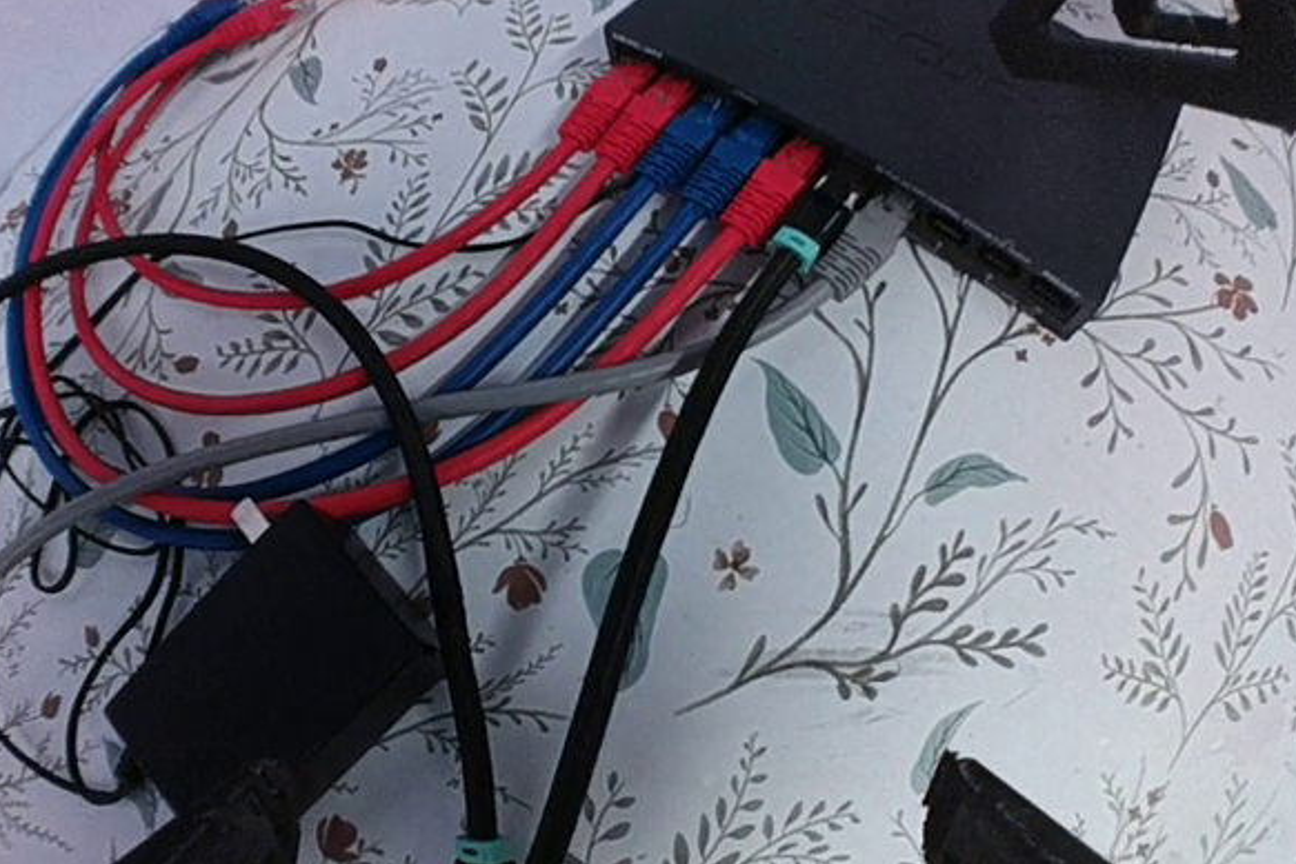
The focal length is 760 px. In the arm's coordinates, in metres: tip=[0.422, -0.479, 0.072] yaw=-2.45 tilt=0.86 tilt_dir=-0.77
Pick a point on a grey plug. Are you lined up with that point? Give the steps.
Grey plug: at (859, 260)
Spot straight below the gripper: (649, 783)
Error right in the image ≈ 0.056 m
Error up in the image ≈ 0.118 m
Image right, in the arm's axes = (cos(yaw), sin(yaw)) = (cos(-2.45), sin(-2.45)) = (-0.770, -0.638)
Image up, in the arm's axes = (-sin(yaw), cos(yaw)) = (0.638, -0.770)
Move = error right × image right + error up × image up = 0.056 × (-0.770, -0.638) + 0.118 × (0.638, -0.770) = (0.032, -0.127) m
New position = tip + move = (0.422, -0.479) + (0.032, -0.127) = (0.454, -0.606) m
Length of the move = √(0.032² + (-0.127)²) = 0.131 m
Lined up (within 0.02 m)? 0.131 ≥ 0.02, so no
